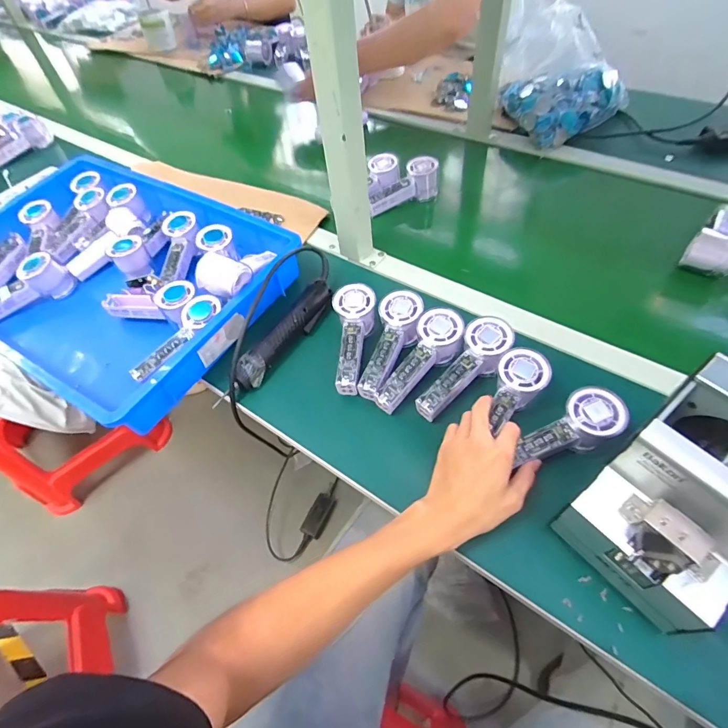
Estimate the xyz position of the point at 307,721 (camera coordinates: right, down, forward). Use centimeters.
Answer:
(-5.9, 37.1, 43.4)

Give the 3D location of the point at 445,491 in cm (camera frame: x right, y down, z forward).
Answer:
(8.1, 12.7, 41.8)

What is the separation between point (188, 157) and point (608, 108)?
1.844 m

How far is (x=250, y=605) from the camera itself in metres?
0.353

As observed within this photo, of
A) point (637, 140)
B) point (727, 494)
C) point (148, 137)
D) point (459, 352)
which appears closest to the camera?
point (727, 494)

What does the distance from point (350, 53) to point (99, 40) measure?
68.37 inches

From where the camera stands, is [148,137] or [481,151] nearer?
[481,151]

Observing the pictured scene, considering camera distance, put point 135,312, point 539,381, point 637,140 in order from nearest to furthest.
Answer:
1. point 539,381
2. point 135,312
3. point 637,140

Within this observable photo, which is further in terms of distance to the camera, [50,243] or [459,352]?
[50,243]

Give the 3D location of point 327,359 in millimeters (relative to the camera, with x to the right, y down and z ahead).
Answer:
(-51, -6, 585)

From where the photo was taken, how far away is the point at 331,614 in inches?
14.08

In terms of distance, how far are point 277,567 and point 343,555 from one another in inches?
34.49

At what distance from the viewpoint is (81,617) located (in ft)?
3.160

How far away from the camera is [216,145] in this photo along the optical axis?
1.962m

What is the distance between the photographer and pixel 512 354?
494 millimetres

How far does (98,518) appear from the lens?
1312 mm

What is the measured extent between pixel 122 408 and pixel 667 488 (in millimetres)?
555

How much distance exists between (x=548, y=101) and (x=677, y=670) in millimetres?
922

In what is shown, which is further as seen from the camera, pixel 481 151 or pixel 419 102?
pixel 419 102

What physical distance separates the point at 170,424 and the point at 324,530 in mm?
676

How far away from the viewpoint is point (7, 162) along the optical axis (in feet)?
3.408

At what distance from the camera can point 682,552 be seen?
32.4 centimetres

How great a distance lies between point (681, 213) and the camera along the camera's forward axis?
768 millimetres
